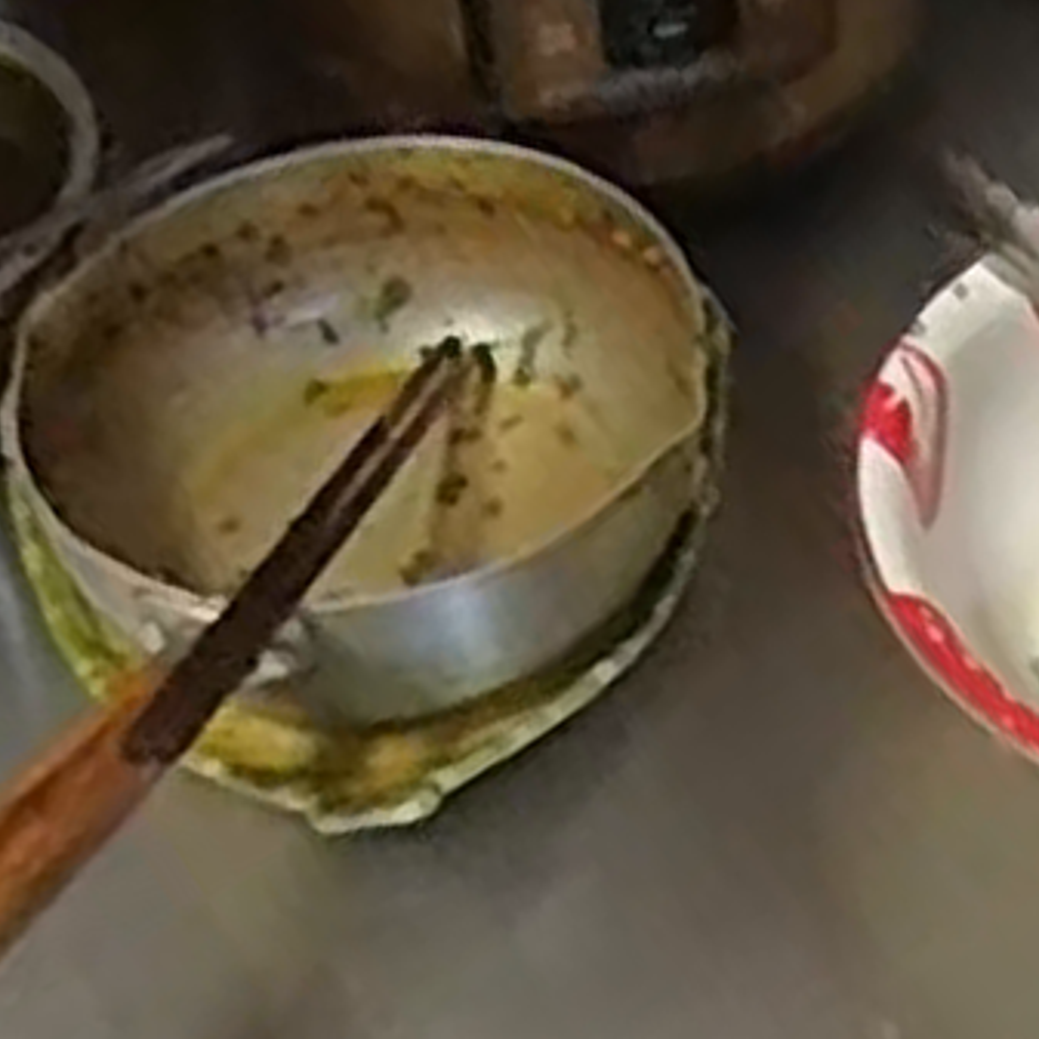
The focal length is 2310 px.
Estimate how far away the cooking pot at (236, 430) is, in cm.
71.4
